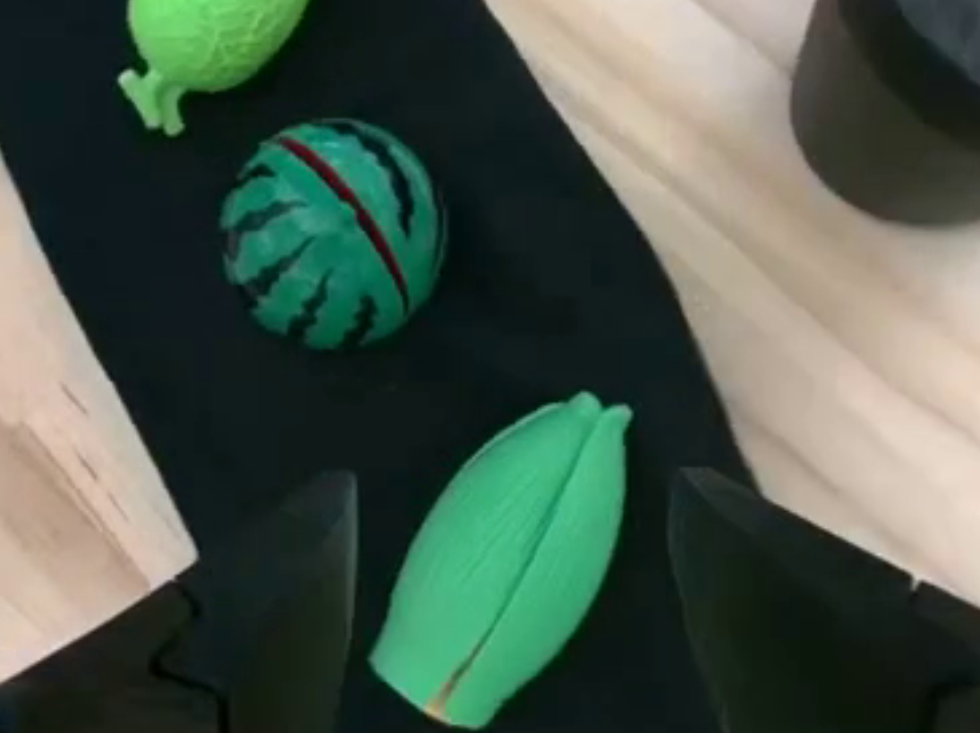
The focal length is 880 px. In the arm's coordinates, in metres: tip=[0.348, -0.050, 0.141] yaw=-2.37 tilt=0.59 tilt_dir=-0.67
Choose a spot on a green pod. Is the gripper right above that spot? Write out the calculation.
Green pod: pixel (511, 562)
Where the gripper would land: (524, 533)
Error right in the image ≈ -0.003 m
Error up in the image ≈ -0.007 m
Image right, in the arm's axes = (cos(yaw), sin(yaw)) = (cos(-2.37), sin(-2.37)) = (-0.717, -0.697)
Image up, in the arm's axes = (-sin(yaw), cos(yaw)) = (0.697, -0.717)
Move = error right · image right + error up · image up = -0.003 · (-0.717, -0.697) + (-0.007) · (0.697, -0.717) = (-0.003, 0.007) m
Target = tip + move = (0.348, -0.050) + (-0.003, 0.007) = (0.345, -0.043) m
Length of the move = √((-0.003)² + 0.007²) = 0.008 m
Lined up (within 0.02 m)? 0.008 < 0.02, so yes
